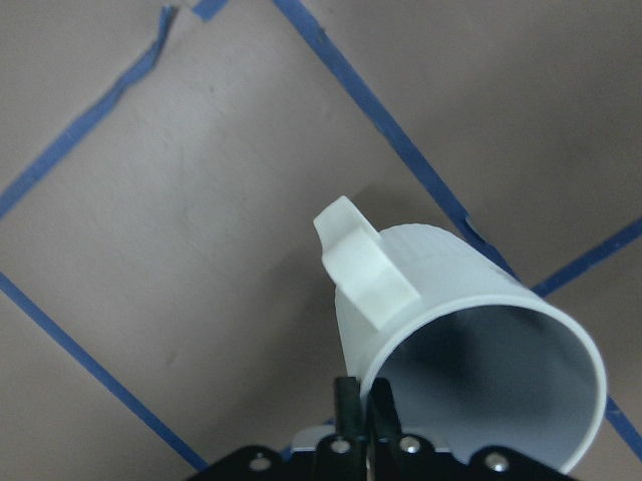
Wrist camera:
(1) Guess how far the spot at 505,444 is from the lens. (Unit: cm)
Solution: 17.7 cm.
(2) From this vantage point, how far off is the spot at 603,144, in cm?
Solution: 25.2 cm.
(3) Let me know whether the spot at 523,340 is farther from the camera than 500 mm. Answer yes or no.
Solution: No.
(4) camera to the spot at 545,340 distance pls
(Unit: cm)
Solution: 17.5 cm.
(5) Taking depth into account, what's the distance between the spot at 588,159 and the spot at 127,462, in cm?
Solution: 35.7 cm.
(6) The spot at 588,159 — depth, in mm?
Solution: 255 mm.
